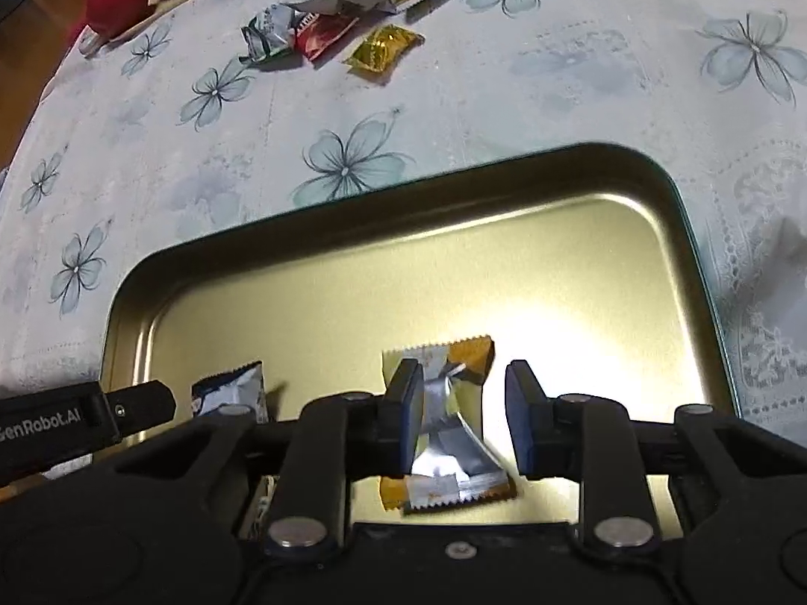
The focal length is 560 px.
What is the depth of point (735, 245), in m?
0.225
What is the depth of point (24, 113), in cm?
134.7
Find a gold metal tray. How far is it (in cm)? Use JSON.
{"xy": [526, 233], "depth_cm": 26.5}
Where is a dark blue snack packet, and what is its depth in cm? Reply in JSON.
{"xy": [229, 389], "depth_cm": 24.2}
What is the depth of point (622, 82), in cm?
29.8
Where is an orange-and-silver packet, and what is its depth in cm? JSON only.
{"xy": [446, 418], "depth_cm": 21.5}
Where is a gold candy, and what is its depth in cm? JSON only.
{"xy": [384, 45], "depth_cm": 35.4}
